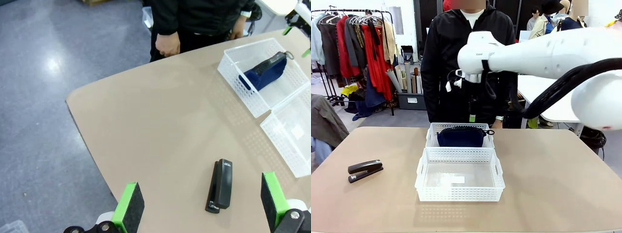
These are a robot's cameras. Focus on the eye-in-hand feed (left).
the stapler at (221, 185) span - 12 cm
